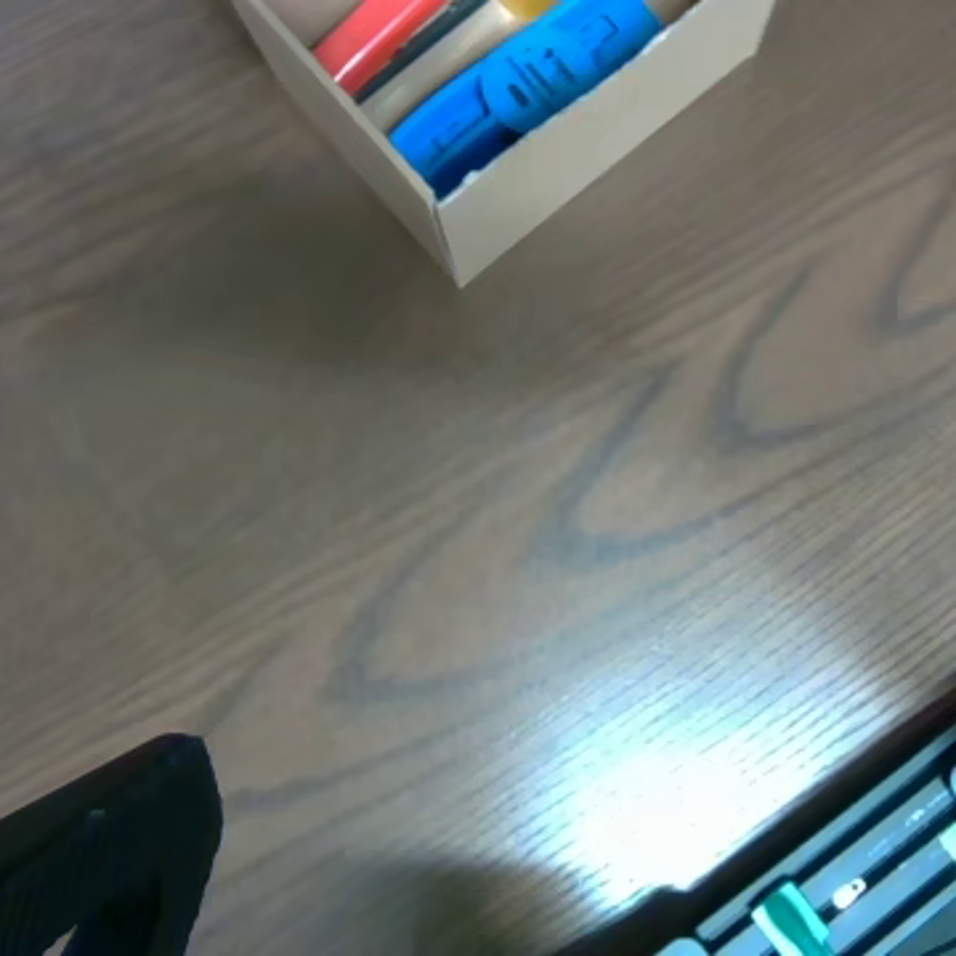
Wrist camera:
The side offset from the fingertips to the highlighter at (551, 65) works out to 26 millimeters left.
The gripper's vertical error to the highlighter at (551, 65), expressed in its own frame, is 69 millimeters up.
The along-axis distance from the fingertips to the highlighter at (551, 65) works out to 363 millimeters.
